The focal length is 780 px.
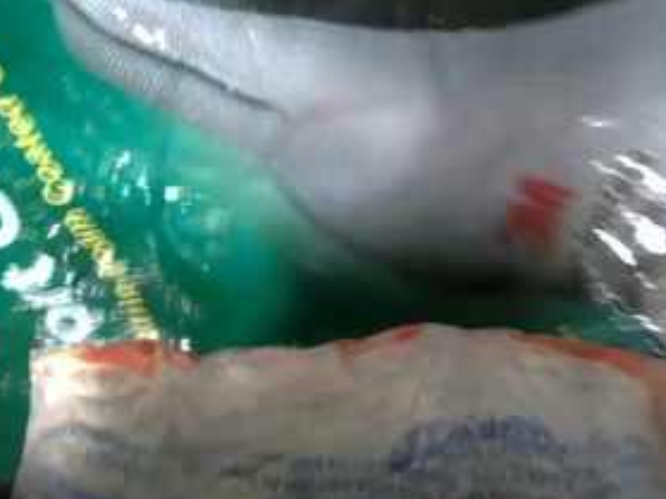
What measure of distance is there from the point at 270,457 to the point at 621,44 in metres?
0.056

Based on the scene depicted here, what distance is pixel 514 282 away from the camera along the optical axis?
106 millimetres

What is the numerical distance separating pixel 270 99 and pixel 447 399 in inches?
1.62

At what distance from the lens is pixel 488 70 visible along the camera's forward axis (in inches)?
3.35

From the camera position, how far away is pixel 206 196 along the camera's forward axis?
0.343 feet

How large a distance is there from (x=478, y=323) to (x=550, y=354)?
0.119ft

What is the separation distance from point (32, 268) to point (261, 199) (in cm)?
4.1

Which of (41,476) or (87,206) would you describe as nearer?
(41,476)

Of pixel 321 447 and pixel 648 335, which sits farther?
pixel 648 335

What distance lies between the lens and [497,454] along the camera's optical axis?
0.070 meters

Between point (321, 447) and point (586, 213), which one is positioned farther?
point (586, 213)

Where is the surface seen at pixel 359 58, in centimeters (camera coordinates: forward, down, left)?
(8.6, -2.2, -0.3)

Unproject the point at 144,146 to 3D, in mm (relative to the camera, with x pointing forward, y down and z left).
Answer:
(100, -13, 24)

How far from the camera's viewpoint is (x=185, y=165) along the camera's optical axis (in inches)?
3.99

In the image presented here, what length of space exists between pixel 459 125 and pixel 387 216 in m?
0.017

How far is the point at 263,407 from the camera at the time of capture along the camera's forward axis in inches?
2.94

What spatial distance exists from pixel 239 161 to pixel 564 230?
43mm

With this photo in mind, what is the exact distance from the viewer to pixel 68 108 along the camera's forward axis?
9.8cm

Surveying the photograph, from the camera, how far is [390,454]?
71mm

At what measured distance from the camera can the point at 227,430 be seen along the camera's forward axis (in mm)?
74

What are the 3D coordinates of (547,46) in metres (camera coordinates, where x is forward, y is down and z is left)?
(0.082, -0.022, -0.023)
